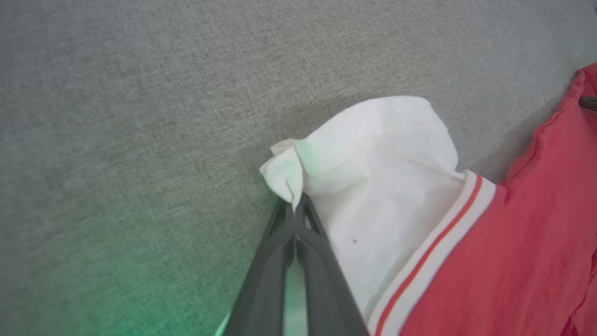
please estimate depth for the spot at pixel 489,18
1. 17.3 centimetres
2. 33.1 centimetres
1
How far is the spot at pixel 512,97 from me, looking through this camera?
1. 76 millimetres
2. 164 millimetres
2
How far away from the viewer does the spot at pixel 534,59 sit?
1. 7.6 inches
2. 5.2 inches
1
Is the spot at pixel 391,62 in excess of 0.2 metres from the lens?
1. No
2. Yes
1
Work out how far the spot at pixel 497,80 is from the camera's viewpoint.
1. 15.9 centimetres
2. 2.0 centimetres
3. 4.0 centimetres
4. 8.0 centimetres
1
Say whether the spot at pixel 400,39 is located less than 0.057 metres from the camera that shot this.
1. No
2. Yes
1
